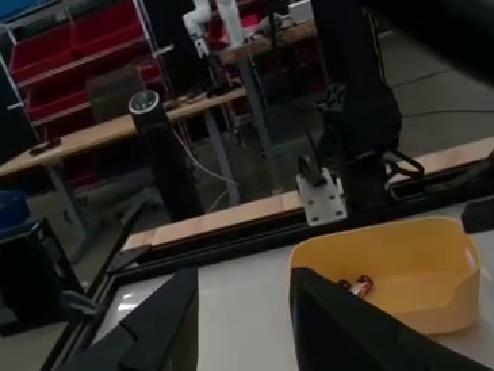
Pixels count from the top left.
Taken left-right from the claw, the yellow tray at (394, 275) is located 18cm to the right.
The distance between the lens and the yellow tray at (394, 275) is 43cm.
